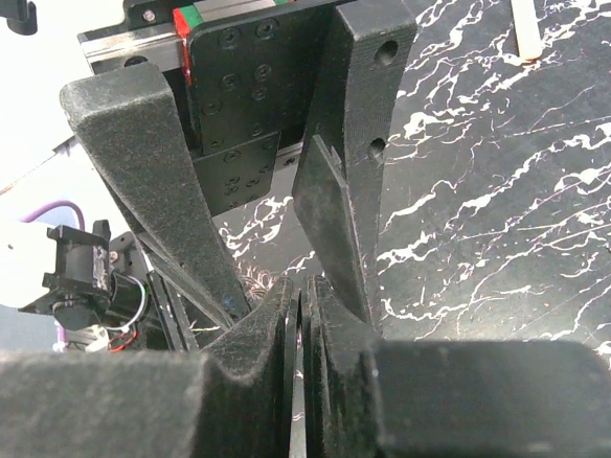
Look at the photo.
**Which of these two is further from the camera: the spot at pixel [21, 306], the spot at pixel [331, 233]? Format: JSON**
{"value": "spot at pixel [21, 306]"}

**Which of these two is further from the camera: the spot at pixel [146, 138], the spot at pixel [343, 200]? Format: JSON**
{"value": "spot at pixel [343, 200]"}

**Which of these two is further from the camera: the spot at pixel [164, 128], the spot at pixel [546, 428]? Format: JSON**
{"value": "spot at pixel [164, 128]"}

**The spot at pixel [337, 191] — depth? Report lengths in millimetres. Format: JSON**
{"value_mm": 138}

